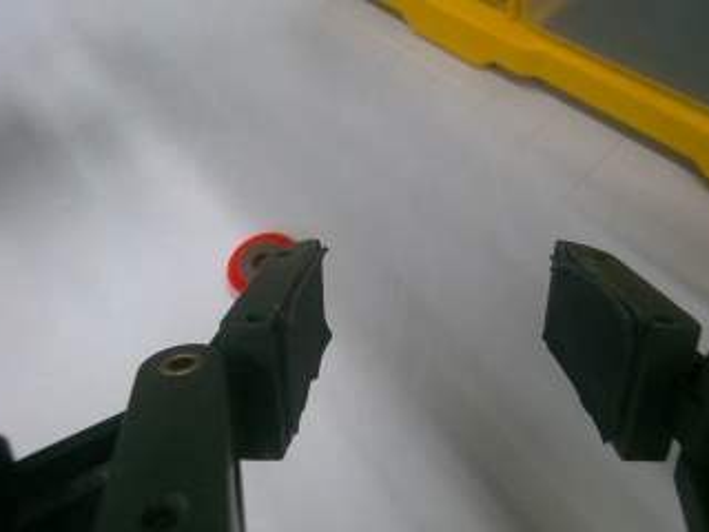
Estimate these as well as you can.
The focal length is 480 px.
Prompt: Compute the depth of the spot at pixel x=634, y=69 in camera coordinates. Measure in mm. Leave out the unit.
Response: 175

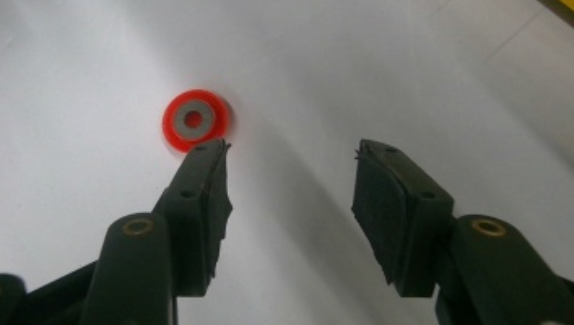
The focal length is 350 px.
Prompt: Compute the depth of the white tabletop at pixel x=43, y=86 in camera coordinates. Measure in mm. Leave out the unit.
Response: 167

